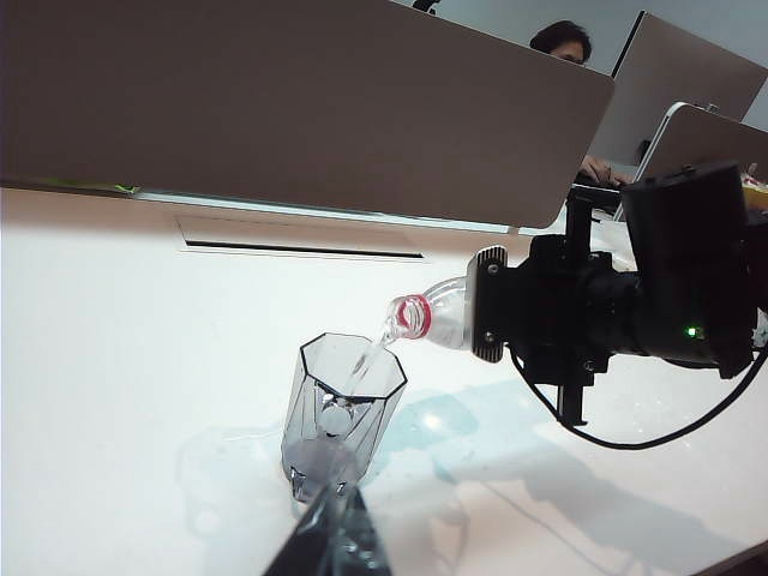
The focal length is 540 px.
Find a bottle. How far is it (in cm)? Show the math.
Pixel: (436, 315)
Edges: (388, 313), (469, 313)
Span in pixels = 469 - 388 = 81 px
Real span ≈ 6.3 cm
Depth = focal length · real span / span in pixels = 540 · 6.3 / 81 = 42.0 cm
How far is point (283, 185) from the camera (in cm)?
87.3
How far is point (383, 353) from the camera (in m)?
0.431
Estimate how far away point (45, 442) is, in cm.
39.1
